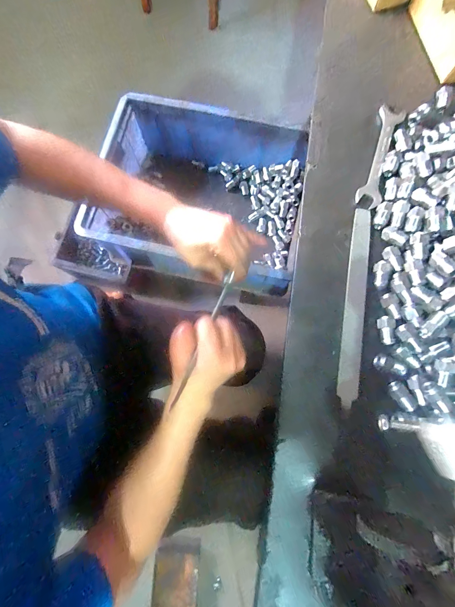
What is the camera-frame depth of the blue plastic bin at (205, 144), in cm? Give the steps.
Edges: (74, 217), (293, 264)
Physical size parallel to the image plane ~ 45.4 cm
Apparent size = sqrt((293 - 74)**2 + (264 - 217)**2) = 224 px
Focal length ~ 280 px
Distance = focal length * physical size / apparent size = 280 * 45.4 / 224 = 56.8 cm
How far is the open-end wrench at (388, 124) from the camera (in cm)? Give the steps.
Edges: (392, 110), (363, 210)
Physical size parallel to the image plane ~ 15.0 cm
Apparent size = sqrt((392 - 363)**2 + (210 - 110)**2) = 104 px
Distance = focal length * physical size / apparent size = 280 * 15.0 / 104 = 40.4 cm
